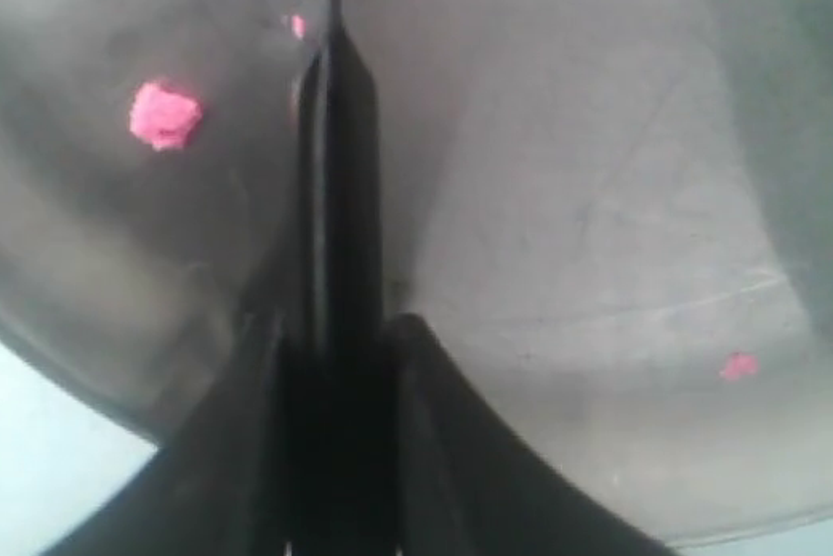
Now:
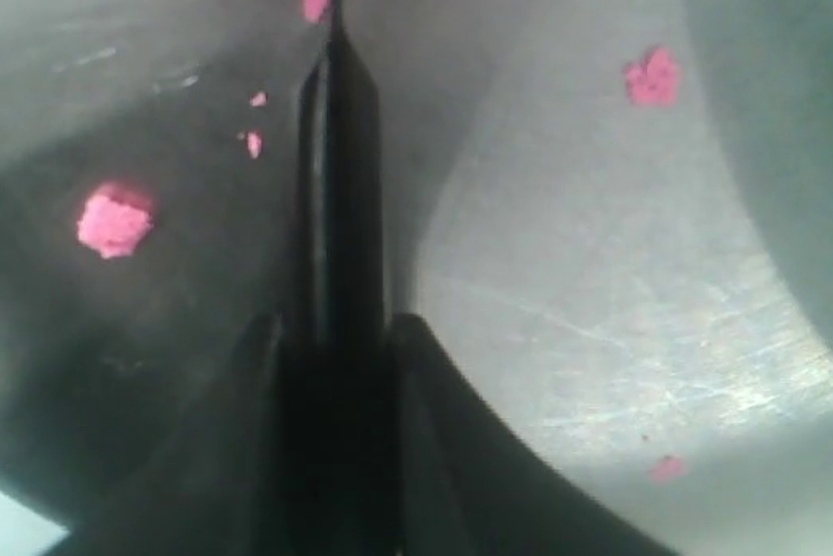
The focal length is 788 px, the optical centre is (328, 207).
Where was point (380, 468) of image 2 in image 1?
moved
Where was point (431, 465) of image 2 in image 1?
on the gripper
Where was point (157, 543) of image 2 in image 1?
on the gripper
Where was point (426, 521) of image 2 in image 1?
on the gripper
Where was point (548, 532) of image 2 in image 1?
on the gripper
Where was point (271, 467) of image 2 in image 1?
on the gripper
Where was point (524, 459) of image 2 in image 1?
on the gripper
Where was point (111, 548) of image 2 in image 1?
on the gripper
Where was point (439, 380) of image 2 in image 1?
on the gripper
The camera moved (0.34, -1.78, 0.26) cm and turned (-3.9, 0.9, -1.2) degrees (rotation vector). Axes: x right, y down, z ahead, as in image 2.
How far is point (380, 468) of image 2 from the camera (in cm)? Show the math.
Match in image 1: it moved, so can't triangulate
Depth ≈ 10.4 cm
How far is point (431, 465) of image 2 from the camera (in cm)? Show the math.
Match in image 1: it moves with the camera, so can't triangulate
Depth ≈ 9.2 cm
